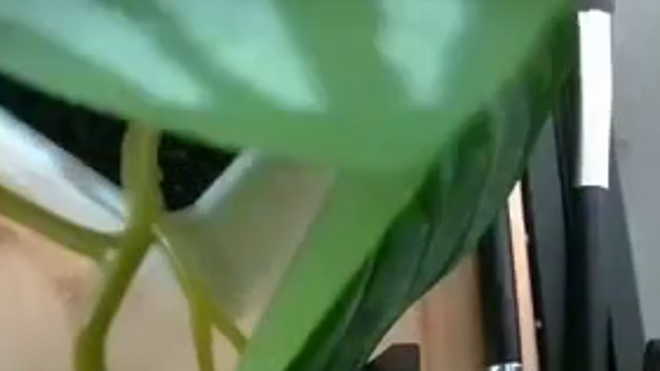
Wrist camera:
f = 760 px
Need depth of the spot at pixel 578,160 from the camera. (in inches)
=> About 6 inches.
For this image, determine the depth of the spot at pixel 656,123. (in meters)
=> About 1.24 meters.
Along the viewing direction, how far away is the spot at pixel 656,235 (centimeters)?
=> About 115 centimeters.
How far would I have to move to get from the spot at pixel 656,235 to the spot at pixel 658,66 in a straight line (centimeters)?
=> About 33 centimeters.
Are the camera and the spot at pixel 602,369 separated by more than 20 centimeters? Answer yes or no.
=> No.
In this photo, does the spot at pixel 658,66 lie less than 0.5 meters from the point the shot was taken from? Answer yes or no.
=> No.
